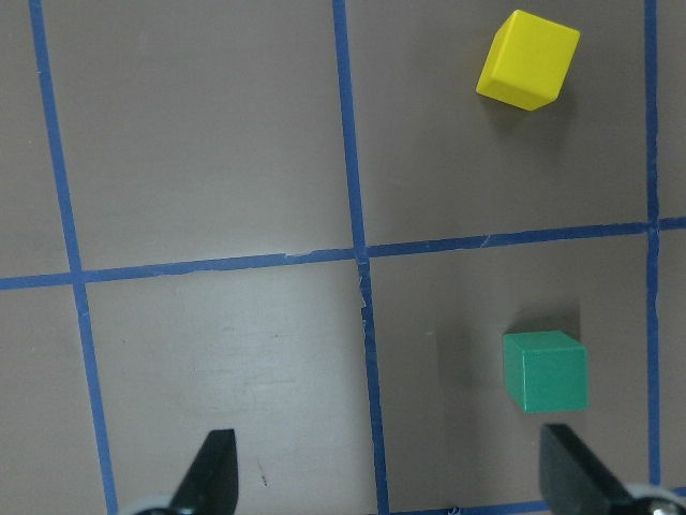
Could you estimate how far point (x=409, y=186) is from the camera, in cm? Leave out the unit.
40

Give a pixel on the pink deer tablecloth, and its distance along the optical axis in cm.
Not found

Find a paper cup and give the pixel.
Not visible

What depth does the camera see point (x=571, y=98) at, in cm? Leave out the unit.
40

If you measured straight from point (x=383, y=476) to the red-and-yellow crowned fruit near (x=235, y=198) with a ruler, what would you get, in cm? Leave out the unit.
Can't see any red-and-yellow crowned fruit

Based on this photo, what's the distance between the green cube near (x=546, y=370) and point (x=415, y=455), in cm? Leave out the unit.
14

